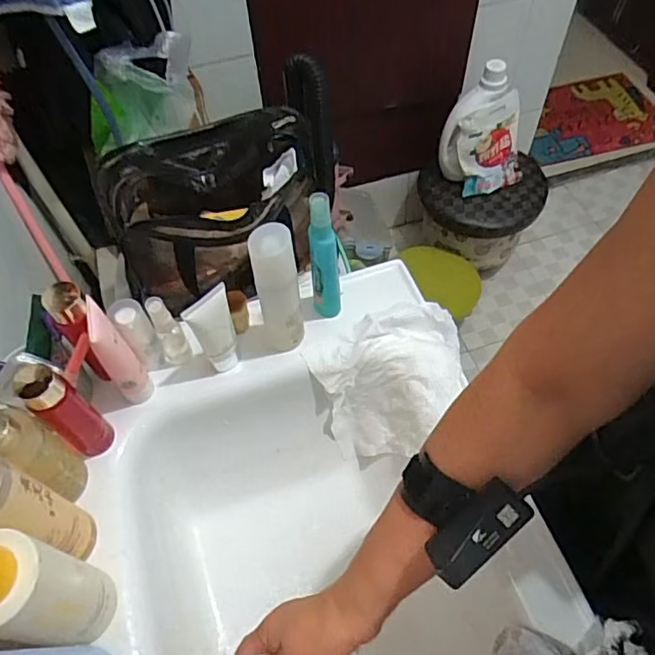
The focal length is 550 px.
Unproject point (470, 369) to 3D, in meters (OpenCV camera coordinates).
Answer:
(0.380, 0.112, 1.460)

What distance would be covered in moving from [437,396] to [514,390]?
0.246 metres

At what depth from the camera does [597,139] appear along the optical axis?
70.06 inches

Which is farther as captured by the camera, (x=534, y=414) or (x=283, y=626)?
(x=283, y=626)

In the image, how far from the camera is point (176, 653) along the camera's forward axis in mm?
522

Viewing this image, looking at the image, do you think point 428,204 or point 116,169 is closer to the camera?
point 116,169

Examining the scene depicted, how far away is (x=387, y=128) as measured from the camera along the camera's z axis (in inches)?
55.08

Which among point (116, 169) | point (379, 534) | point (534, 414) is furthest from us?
point (116, 169)

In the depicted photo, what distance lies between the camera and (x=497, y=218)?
1.344 meters

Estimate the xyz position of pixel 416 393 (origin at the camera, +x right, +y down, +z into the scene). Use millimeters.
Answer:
(99, 73, 611)

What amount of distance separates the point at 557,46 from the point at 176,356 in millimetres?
1281

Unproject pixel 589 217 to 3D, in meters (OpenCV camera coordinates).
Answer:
(0.794, -0.334, 1.671)

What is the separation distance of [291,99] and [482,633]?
0.975 metres

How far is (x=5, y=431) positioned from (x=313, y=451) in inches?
13.43

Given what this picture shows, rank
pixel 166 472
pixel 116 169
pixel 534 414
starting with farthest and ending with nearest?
pixel 116 169, pixel 166 472, pixel 534 414

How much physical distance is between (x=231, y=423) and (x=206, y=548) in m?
0.146

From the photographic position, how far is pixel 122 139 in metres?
0.993

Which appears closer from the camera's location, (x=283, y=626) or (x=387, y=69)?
(x=283, y=626)

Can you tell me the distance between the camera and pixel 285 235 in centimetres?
53.0

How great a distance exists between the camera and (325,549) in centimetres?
68.0

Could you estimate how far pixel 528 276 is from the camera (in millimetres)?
1590

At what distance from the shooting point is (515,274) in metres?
1.592

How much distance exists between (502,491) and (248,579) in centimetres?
40.7
